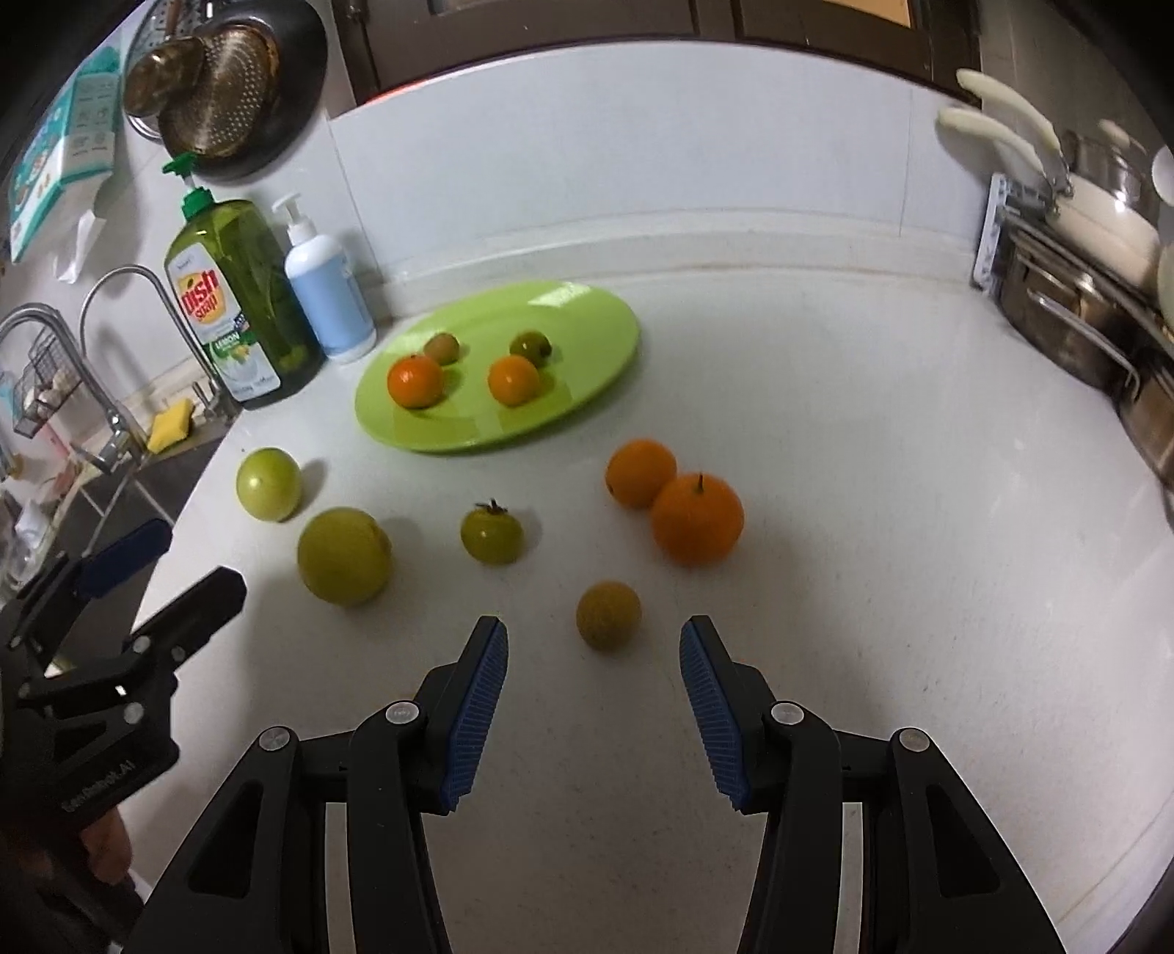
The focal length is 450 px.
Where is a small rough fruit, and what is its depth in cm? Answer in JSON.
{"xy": [609, 607], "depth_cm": 17.2}
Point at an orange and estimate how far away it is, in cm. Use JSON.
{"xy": [642, 465], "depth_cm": 21.2}
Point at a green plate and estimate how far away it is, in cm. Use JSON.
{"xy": [593, 332], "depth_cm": 32.5}
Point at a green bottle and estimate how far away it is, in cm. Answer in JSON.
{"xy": [275, 359], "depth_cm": 34.4}
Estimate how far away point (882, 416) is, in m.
0.250
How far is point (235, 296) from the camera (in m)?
0.282
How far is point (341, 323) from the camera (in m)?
0.360
